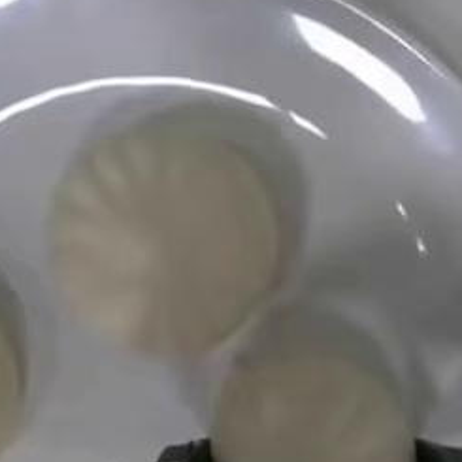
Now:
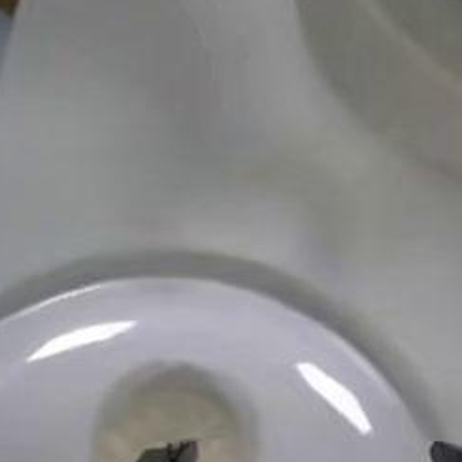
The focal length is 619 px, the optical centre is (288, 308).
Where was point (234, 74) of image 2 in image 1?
out of view
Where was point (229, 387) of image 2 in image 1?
[267, 138]
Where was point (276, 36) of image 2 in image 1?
out of view
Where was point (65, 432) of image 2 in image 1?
[26, 180]
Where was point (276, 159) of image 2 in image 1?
out of view
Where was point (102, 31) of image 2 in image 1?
out of view
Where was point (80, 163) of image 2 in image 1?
out of view
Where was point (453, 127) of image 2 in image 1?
out of view
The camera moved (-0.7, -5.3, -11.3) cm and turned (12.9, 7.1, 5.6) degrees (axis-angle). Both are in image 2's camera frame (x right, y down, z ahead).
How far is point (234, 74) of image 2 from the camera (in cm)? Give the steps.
Match in image 1: out of view, so can't triangulate
Depth ≈ 39.7 cm
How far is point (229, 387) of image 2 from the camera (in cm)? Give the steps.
Match in image 1: (267, 138)
Lens distortion: small
With the camera's turn undone = (267, 138) rotated by (-12.9, -7.1, -5.6) degrees = (182, 287)
Parallax in y = 287 - 387 = -100 px
Pixels from centre = 287 - 308 = -21 px
Depth = (focal length · move down - pixels from centre · move ahead) / parallax = (619 · (-5.3) - (-21) · (-11.3)) / (-100) = (-3280.7 - 237.3) / (-100) = -3518 / (-100) = 35.2 cm
